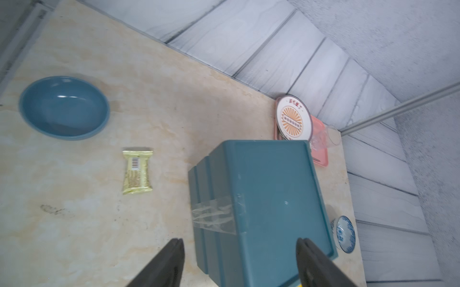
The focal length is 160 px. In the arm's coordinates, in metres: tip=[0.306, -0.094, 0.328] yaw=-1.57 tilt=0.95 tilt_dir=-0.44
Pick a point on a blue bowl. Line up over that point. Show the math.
Blue bowl: pixel (64, 108)
Where the gripper would land: (161, 222)
Error right in the picture ≈ -0.208 m
Error up in the picture ≈ 0.201 m
Picture right, in the arm's axes = (cos(yaw), sin(yaw)) = (cos(-1.57), sin(-1.57)) = (0.001, -1.000)
Picture up, in the arm's axes = (-sin(yaw), cos(yaw)) = (1.000, 0.001)
Move = error right · picture right + error up · picture up = -0.208 · (0.001, -1.000) + 0.201 · (1.000, 0.001) = (0.201, 0.208) m
New position = tip + move = (0.306, -0.094) + (0.201, 0.208) = (0.507, 0.114) m
Length of the move = √(0.201² + 0.208²) = 0.289 m
Lined up before the move (within 0.02 m)? 0.289 ≥ 0.02, so no
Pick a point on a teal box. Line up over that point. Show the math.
Teal box: pixel (256, 198)
Where the gripper would land: (161, 222)
Error right in the picture ≈ 0.091 m
Error up in the picture ≈ 0.034 m
Picture right, in the arm's axes = (cos(yaw), sin(yaw)) = (cos(-1.57), sin(-1.57)) = (0.001, -1.000)
Picture up, in the arm's axes = (-sin(yaw), cos(yaw)) = (1.000, 0.001)
Move = error right · picture right + error up · picture up = 0.091 · (0.001, -1.000) + 0.034 · (1.000, 0.001) = (0.034, -0.091) m
New position = tip + move = (0.306, -0.094) + (0.034, -0.091) = (0.340, -0.185) m
Length of the move = √(0.034² + (-0.091)²) = 0.097 m
Lined up before the move (within 0.02 m)? 0.097 ≥ 0.02, so no
